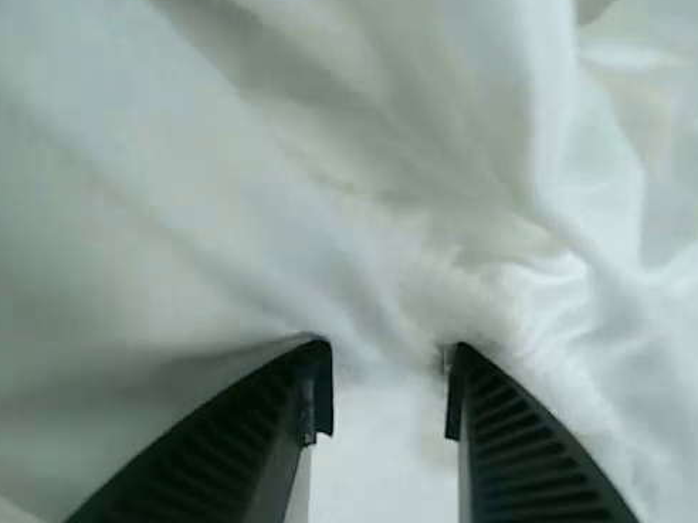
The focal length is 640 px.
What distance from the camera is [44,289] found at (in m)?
0.129

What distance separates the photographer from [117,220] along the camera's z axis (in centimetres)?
12.5

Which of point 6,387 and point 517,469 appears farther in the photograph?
point 6,387

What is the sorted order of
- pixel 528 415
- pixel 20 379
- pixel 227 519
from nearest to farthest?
1. pixel 227 519
2. pixel 528 415
3. pixel 20 379

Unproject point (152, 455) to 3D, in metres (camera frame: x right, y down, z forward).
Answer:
(-0.030, 0.030, 0.099)

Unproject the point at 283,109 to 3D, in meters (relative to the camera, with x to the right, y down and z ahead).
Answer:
(-0.012, -0.027, 0.116)

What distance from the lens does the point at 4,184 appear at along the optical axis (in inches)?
4.69

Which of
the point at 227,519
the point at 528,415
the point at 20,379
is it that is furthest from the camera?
the point at 20,379

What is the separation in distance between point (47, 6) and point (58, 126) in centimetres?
2.0

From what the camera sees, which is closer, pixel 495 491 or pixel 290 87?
pixel 495 491

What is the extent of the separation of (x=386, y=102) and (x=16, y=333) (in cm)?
8.8

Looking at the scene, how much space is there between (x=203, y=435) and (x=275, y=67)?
0.210ft

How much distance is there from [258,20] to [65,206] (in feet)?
0.165

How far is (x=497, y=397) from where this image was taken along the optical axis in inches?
4.47

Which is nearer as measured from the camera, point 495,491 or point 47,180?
point 495,491

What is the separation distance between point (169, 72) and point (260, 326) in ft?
0.174

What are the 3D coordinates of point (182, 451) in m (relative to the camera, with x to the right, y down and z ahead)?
(-0.026, 0.030, 0.101)

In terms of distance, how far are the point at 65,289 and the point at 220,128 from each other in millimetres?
46

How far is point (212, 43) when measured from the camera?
0.111 meters

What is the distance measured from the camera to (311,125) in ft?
0.384

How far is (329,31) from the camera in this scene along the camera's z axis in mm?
109

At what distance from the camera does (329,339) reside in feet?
0.450

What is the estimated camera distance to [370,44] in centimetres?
11.1
